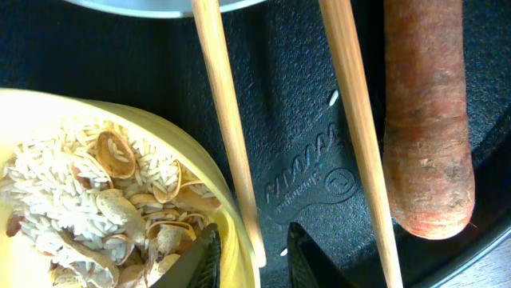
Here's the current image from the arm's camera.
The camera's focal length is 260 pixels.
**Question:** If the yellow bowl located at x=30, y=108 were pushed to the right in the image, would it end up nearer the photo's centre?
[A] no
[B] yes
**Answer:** B

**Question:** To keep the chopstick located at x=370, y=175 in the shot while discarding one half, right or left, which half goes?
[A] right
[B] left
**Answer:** B

